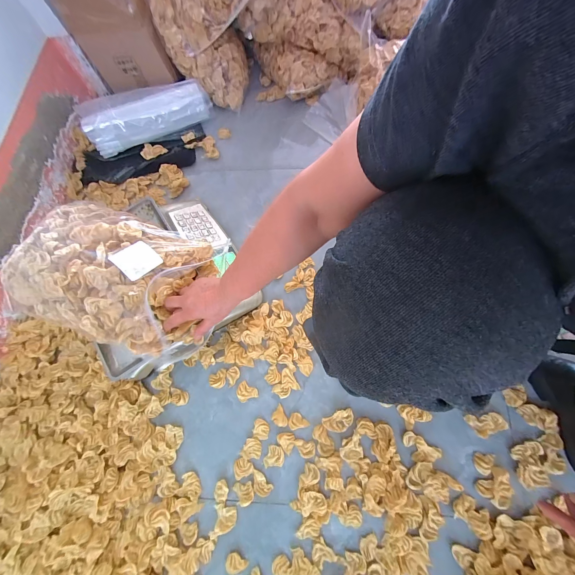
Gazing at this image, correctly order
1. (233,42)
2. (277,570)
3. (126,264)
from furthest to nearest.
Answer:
(233,42)
(277,570)
(126,264)

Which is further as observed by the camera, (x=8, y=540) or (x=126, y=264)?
(x=8, y=540)

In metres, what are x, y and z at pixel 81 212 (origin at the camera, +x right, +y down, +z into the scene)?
(-0.392, -0.142, 0.489)

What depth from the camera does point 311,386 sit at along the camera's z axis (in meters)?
0.574

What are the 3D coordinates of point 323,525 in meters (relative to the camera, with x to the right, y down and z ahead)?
(0.069, 0.458, 0.495)

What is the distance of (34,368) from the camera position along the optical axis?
1.969 ft

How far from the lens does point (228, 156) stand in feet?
2.498

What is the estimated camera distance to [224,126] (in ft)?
2.577

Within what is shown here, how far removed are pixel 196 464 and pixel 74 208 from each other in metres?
0.574

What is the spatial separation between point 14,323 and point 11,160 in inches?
15.62

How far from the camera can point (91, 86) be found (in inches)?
31.32

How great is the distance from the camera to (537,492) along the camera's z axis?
48.1 cm

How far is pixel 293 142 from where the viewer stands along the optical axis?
0.776 m

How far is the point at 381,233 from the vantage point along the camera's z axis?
0.164 metres

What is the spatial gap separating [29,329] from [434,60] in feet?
2.904

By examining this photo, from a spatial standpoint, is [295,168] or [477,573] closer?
[477,573]

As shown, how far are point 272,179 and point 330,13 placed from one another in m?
0.449

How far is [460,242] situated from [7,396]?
88.8 cm

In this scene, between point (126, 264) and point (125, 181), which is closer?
point (126, 264)

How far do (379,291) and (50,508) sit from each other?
762mm

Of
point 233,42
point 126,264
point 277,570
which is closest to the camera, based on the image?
point 126,264

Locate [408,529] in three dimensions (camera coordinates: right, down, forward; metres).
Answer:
(0.226, 0.452, 0.481)

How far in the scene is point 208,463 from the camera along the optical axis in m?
0.545
